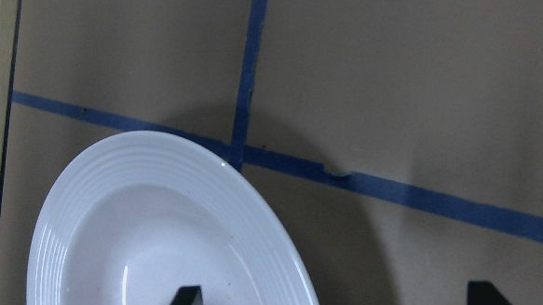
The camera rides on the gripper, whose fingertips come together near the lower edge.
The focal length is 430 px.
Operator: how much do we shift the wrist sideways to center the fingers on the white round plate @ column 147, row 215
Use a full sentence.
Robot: Centering the tool tip on the white round plate calls for a sideways translation of 10.2cm left.
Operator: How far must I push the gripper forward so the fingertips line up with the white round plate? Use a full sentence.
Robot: The approach-axis offset between the TCP and the white round plate is 9.4cm.
